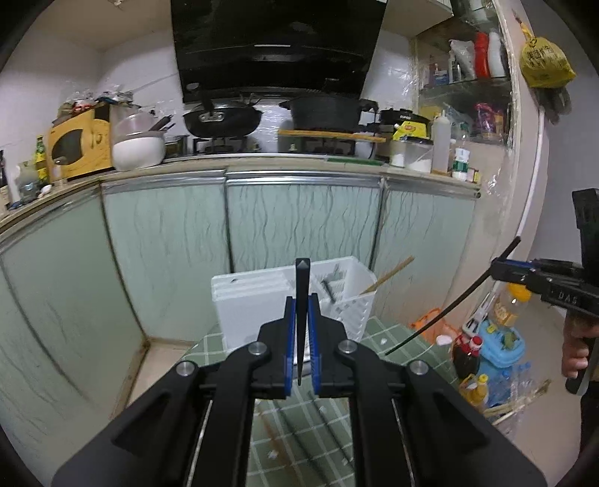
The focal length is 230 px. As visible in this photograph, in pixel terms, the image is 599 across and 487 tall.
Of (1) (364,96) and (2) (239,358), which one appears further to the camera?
(1) (364,96)

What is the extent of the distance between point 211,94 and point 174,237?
770 millimetres

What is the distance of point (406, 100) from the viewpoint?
998 mm

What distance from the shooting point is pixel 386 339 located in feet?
1.49

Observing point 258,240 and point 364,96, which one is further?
point 364,96

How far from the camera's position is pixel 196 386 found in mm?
62

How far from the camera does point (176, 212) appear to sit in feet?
1.97

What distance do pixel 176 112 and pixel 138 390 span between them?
4.300 feet

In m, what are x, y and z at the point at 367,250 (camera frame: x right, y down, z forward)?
(0.218, 0.007, 0.717)

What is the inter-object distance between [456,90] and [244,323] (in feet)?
3.96

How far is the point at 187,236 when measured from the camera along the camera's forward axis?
63.6cm

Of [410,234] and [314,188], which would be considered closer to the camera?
[314,188]

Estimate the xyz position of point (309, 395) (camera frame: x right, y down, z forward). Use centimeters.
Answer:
(1.8, 24.7, 33.0)

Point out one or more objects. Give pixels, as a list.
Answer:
- thin black chopstick [302,318]

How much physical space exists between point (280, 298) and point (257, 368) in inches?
9.26

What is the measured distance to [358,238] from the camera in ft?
2.28

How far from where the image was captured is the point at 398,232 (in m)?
0.69

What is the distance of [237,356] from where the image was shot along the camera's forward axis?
7.5 centimetres
